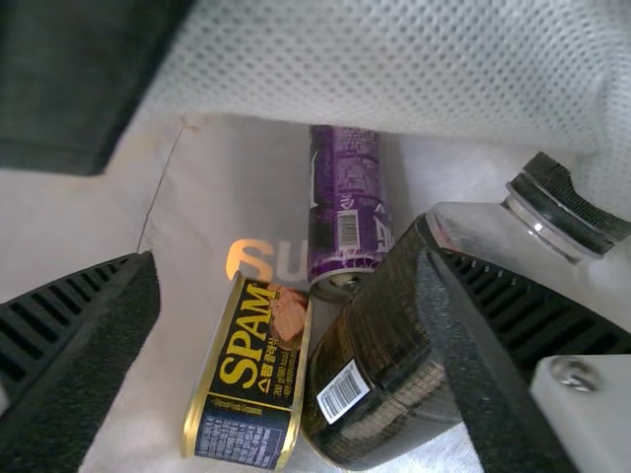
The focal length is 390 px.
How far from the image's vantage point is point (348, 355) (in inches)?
6.42

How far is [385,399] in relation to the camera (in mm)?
147

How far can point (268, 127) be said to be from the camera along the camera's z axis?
0.36 metres

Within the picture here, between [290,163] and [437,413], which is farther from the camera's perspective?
[290,163]

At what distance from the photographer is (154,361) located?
0.886 ft

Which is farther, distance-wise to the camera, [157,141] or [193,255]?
[157,141]

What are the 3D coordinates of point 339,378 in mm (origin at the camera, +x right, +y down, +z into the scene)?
(10, 62, 167)

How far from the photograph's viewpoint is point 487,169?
0.29 meters

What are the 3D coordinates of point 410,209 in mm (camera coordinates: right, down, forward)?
(70, -20, 286)

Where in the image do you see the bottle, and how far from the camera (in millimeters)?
[384, 360], 143 millimeters

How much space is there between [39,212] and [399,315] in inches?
13.49

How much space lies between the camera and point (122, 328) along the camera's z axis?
94 millimetres

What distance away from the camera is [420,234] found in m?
0.13

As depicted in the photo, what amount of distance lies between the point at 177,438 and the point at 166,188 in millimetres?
194

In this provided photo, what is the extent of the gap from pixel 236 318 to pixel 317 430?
0.229 feet

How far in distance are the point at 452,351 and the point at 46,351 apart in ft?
0.28

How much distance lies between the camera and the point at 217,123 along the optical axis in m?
0.37

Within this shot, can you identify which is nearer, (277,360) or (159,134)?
(277,360)
